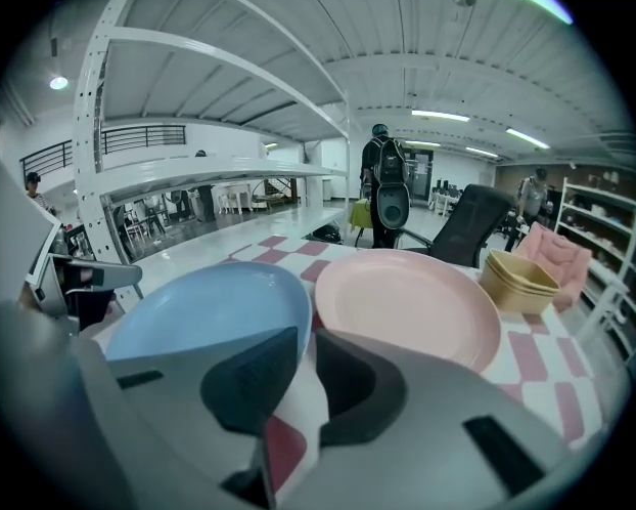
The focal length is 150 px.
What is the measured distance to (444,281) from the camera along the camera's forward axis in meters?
0.23

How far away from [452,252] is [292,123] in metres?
1.43

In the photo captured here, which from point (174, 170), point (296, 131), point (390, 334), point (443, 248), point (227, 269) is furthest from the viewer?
point (296, 131)

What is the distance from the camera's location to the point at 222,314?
15.3cm

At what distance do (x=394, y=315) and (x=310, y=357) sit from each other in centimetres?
12.0

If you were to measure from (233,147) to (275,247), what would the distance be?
4.42 metres

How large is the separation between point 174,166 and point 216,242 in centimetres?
55.4

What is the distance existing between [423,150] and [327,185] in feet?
12.04

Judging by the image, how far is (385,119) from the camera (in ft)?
10.63

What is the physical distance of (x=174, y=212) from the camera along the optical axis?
346.2 cm

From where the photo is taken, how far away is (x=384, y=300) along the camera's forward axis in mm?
214

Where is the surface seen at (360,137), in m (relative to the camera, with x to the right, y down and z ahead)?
(1.387, -3.697, 4.141)

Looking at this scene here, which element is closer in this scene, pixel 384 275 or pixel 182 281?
pixel 182 281

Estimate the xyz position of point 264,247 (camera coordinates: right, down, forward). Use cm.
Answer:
(-14.6, -2.1, 40.5)

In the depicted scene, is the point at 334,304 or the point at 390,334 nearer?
the point at 390,334

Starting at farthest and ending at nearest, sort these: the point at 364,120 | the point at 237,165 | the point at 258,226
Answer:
the point at 364,120, the point at 258,226, the point at 237,165

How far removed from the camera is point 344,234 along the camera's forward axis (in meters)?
1.93

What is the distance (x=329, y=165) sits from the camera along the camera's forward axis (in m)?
4.84

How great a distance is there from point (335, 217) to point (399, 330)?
4.609 feet

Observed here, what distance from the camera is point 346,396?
69 millimetres

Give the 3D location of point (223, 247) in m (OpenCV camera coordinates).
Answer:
(-0.473, -0.039, 0.695)

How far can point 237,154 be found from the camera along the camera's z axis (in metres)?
3.21

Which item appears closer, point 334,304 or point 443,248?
point 334,304
